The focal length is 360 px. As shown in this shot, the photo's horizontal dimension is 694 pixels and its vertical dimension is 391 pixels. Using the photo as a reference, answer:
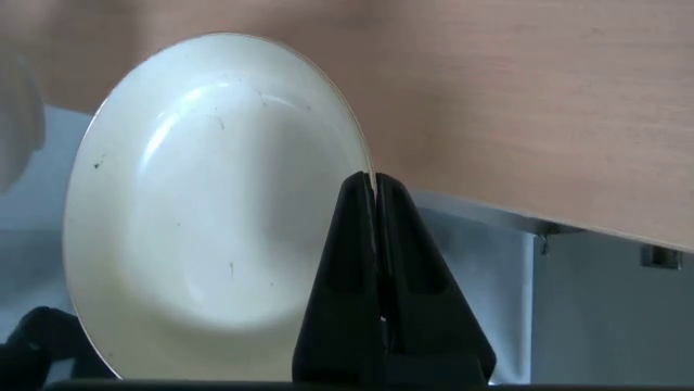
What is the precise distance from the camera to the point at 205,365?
0.511 ft

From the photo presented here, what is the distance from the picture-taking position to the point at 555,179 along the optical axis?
0.675ft

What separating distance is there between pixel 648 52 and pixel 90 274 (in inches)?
12.64

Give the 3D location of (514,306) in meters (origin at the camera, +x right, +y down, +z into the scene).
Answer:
(0.416, 0.280, 0.876)

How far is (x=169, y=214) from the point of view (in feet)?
0.58

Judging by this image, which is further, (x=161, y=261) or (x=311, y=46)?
(x=311, y=46)

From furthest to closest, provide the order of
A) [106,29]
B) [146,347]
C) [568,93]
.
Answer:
[106,29] > [568,93] > [146,347]

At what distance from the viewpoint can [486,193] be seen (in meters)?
0.21

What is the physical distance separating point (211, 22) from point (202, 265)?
0.23 meters

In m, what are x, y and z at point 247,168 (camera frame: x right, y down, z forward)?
(-0.046, -0.012, 0.169)

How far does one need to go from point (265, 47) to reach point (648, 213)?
213mm

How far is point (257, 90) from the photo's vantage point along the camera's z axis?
0.538 ft

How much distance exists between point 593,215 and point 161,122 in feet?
0.77

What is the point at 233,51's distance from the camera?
15.7 cm

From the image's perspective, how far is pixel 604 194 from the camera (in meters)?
0.20

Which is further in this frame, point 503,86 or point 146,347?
point 503,86

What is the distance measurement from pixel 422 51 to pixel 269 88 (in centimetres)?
13.1

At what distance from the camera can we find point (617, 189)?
197mm

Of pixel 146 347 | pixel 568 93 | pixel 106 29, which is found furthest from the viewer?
pixel 106 29

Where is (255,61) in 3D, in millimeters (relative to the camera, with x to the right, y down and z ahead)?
(-40, -58, 157)

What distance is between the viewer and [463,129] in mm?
226

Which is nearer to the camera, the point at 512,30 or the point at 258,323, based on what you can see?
the point at 258,323

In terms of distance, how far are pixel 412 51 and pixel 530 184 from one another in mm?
118
